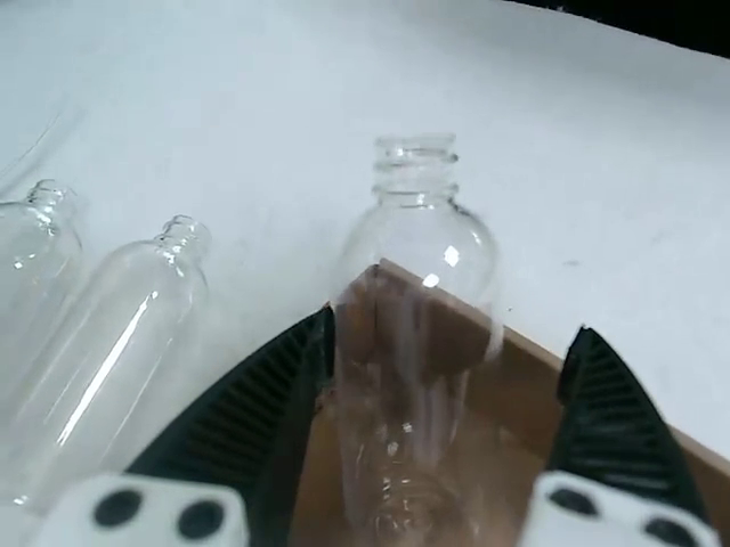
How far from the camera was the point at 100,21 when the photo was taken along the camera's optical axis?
1.217 ft

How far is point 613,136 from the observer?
273 millimetres

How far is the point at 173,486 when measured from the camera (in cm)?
7.9

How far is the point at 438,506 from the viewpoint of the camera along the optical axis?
0.521 ft

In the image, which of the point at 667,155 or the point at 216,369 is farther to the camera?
the point at 667,155

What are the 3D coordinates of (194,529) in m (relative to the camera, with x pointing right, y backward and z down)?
(-0.025, -0.071, 0.035)

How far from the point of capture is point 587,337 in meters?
0.123

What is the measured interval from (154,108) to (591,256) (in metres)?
0.253

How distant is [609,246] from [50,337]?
238 mm

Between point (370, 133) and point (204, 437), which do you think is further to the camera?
point (370, 133)

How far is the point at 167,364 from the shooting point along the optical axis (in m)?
0.199

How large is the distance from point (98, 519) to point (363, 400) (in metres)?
0.088

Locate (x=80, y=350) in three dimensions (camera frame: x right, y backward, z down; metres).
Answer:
(-0.116, -0.204, 0.030)

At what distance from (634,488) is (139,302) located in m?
0.196

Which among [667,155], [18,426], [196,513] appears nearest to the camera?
[196,513]

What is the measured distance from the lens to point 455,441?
0.549ft

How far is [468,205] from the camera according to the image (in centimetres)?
24.5

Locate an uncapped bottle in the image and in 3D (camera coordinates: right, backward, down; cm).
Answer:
(413,377), at (1.1, -14.9, 3.0)
